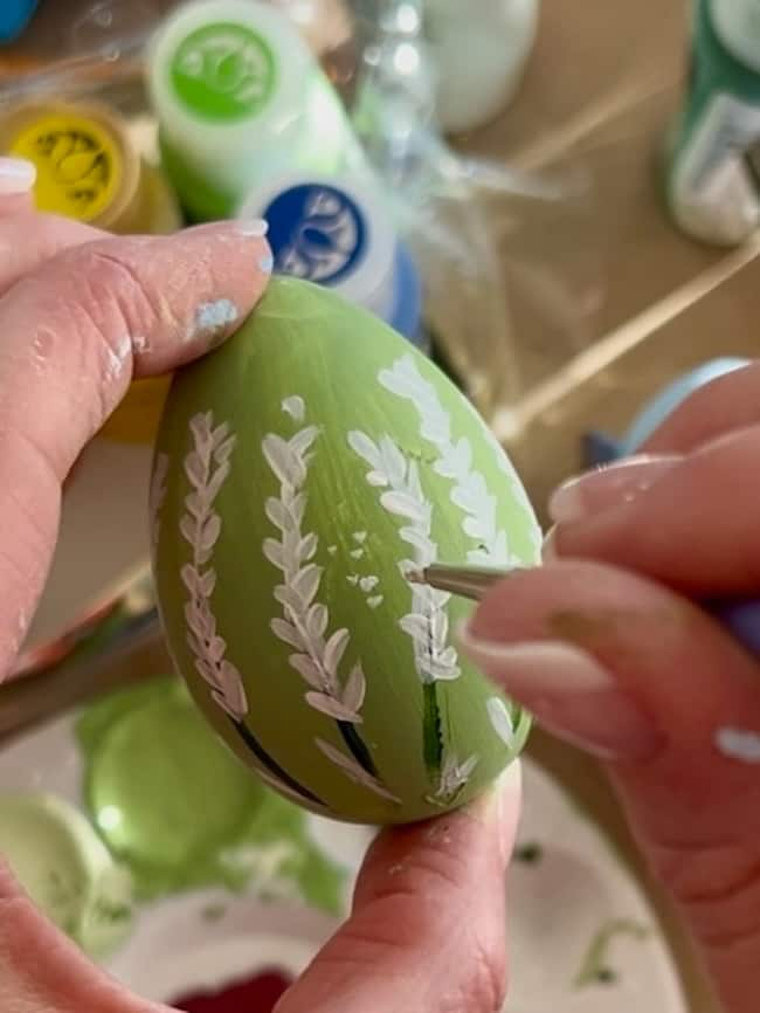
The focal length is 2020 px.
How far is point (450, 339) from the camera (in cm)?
34.3
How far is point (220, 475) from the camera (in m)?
0.22
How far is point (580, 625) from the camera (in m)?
0.18
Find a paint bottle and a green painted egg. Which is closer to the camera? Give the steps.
Paint bottle: pixel (342, 245), depth ≈ 28.0 cm
Green painted egg: pixel (333, 559), depth ≈ 22.1 cm
Comparison: 22.1 < 28.0
Answer: green painted egg
